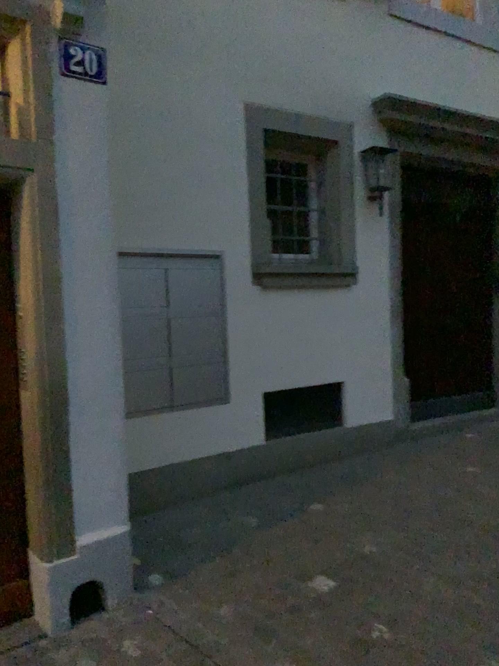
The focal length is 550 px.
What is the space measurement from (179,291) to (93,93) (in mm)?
1419

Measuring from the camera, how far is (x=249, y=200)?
12.6ft

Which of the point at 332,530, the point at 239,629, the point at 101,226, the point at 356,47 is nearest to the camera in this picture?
the point at 239,629

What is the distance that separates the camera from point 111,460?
96.3 inches

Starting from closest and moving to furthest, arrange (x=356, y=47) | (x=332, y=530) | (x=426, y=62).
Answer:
1. (x=332, y=530)
2. (x=356, y=47)
3. (x=426, y=62)

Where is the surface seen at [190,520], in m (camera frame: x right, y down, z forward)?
(-0.34, 1.14, 3.22)

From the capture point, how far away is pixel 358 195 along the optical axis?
14.1ft

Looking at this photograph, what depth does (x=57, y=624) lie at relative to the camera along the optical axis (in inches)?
88.4

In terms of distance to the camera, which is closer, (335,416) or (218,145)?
(218,145)

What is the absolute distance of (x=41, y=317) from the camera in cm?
228

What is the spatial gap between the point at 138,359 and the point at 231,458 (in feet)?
3.21

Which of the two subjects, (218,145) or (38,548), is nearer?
(38,548)

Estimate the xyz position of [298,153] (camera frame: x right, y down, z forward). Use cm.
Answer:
(40, -135, 433)

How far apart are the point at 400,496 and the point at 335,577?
3.47 ft

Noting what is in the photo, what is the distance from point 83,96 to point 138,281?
127 centimetres

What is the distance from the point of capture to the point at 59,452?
7.51 feet

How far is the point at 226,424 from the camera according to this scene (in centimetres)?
375

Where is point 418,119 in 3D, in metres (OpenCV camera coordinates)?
(1.39, -1.68, 4.48)

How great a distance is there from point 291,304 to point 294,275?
8.5 inches

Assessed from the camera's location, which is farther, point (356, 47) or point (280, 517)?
point (356, 47)

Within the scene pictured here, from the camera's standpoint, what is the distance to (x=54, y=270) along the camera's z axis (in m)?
2.29

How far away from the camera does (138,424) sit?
3375 millimetres

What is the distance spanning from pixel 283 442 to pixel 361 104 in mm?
2672
